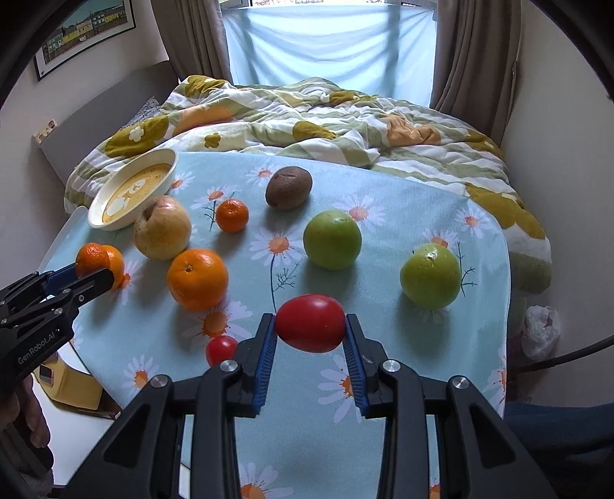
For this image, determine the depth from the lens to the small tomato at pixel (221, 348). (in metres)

0.162 m

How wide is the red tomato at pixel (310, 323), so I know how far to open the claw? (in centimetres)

3.4 cm

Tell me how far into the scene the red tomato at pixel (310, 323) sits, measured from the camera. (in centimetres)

10.3 cm

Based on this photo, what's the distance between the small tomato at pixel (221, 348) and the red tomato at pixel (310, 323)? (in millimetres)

97 mm

